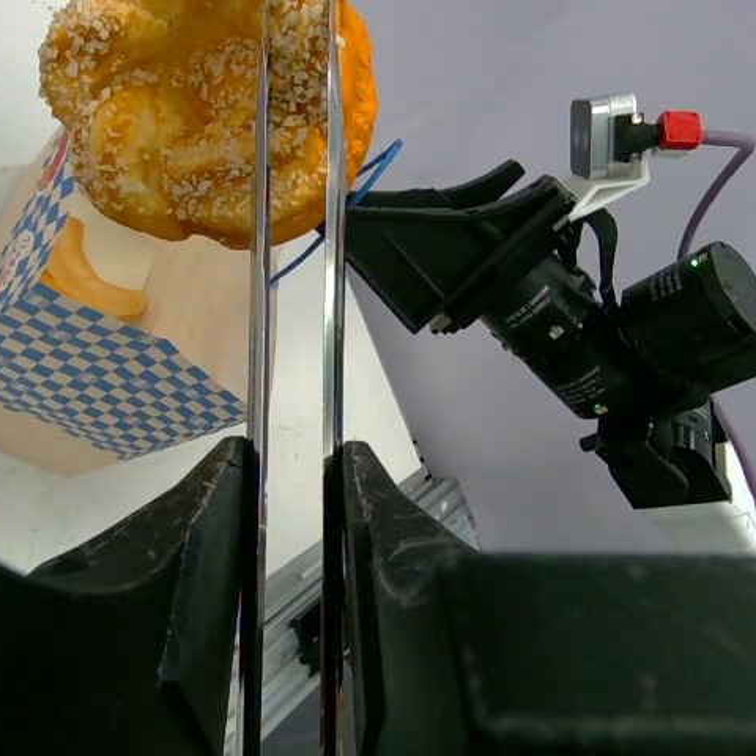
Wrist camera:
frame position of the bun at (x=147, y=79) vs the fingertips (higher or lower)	higher
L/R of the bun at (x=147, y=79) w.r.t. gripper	left
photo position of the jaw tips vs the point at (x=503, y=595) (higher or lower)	higher
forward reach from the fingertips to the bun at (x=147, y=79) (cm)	9.1
